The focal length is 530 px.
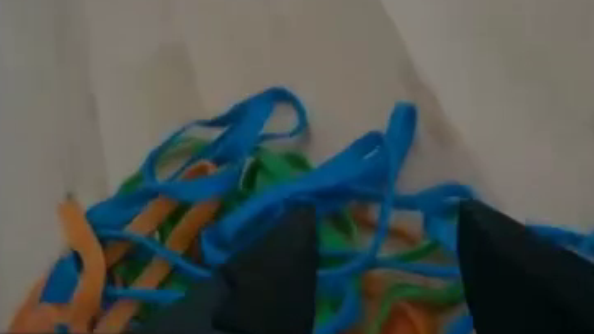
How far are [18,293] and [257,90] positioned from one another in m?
0.113

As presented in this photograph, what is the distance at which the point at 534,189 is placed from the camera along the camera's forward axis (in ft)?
0.568

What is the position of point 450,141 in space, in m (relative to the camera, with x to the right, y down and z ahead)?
(0.056, -0.009, 0.188)

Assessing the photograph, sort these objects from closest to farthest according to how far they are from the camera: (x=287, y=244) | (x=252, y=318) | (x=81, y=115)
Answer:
(x=252, y=318), (x=287, y=244), (x=81, y=115)

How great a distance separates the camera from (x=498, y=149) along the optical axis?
0.183 meters

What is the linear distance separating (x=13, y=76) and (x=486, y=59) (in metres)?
0.209

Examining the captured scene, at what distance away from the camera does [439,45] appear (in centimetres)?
20.8

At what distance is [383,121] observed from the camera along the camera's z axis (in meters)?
0.197

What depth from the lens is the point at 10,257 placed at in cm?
20.6

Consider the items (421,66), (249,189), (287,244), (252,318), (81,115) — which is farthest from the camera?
(81,115)

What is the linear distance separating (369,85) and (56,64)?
0.145m

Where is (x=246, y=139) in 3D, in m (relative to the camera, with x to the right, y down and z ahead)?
(-0.016, -0.009, 0.173)

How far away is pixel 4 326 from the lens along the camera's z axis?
7.64 inches

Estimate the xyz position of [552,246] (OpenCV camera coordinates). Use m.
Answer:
(0.040, 0.013, 0.081)

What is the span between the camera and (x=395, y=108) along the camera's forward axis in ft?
0.647

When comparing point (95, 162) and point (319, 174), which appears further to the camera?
point (95, 162)

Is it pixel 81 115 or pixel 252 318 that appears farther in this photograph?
pixel 81 115

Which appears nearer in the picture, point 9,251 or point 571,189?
point 571,189

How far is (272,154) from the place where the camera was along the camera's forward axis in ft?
0.577

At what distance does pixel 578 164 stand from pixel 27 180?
0.685ft

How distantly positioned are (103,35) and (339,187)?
0.149m

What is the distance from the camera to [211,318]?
2.47 inches
